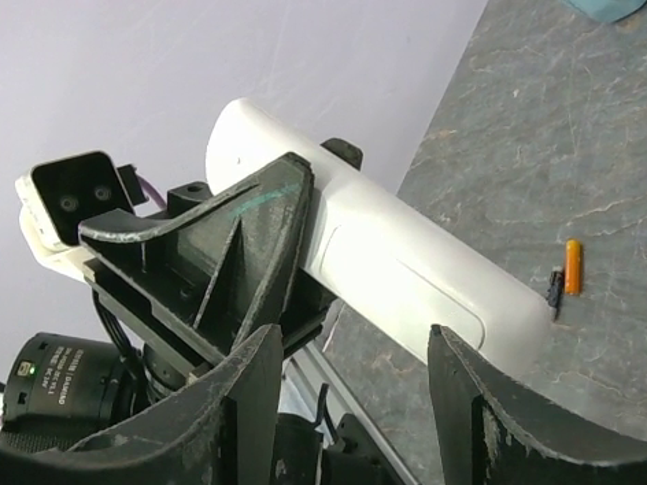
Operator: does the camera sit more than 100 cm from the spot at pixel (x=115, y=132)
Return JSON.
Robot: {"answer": false}
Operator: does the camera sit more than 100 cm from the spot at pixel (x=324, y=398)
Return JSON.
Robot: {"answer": false}
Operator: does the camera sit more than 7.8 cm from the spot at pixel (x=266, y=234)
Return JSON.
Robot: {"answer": true}
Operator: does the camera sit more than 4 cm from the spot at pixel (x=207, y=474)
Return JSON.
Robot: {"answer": true}
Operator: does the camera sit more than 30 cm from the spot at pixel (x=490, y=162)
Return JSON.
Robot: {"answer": true}
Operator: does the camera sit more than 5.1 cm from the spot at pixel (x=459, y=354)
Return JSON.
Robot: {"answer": true}
